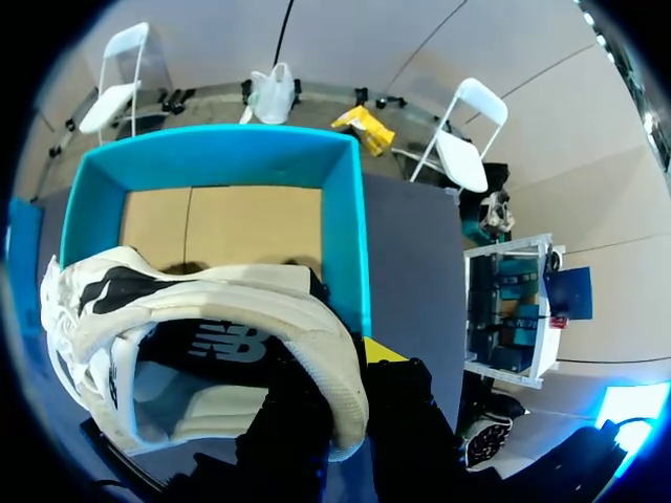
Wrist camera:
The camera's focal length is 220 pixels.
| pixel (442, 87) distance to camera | 48.1 inches. |
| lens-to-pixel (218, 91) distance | 38.7 inches. |
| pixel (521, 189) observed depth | 62.2 inches. |
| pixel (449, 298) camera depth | 16.6 inches. |
